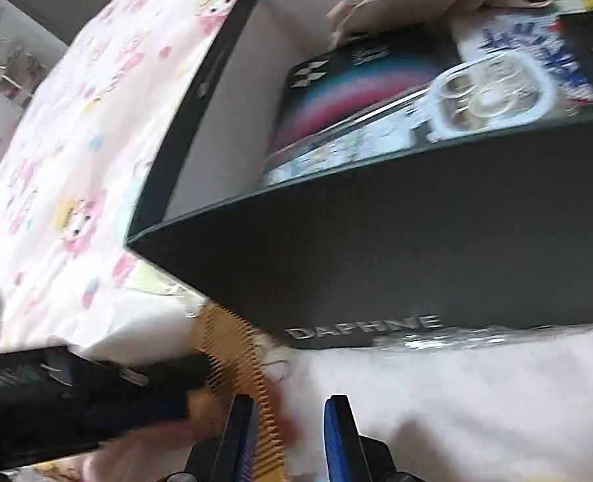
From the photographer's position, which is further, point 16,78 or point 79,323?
point 16,78

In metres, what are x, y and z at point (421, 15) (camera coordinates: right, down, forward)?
(0.072, -0.135, 0.204)

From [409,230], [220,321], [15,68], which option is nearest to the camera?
[409,230]

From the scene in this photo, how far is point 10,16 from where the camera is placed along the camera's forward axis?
189.2 centimetres

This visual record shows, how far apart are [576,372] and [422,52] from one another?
173 mm

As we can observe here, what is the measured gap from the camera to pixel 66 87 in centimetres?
81.9

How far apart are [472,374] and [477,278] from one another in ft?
0.176

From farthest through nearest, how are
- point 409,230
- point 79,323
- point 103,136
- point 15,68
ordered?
1. point 15,68
2. point 103,136
3. point 79,323
4. point 409,230

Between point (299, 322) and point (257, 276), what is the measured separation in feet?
0.121

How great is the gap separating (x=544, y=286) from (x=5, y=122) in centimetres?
266.7

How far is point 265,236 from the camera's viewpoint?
10.9 centimetres

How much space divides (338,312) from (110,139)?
0.390 meters

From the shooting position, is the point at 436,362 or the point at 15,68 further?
the point at 15,68

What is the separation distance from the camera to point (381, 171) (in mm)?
83

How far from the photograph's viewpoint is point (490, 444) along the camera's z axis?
0.122m

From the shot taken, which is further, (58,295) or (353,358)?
(58,295)

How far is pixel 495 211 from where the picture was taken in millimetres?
86

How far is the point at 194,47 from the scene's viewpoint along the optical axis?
0.441 m

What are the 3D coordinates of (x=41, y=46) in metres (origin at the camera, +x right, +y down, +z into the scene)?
(-1.680, -1.392, 2.109)

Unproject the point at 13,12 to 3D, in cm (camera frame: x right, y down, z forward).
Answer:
(-185.4, -164.1, 190.3)

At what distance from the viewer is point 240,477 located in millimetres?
81

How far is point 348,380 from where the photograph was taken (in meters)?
0.165

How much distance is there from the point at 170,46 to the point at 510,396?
1.633 ft
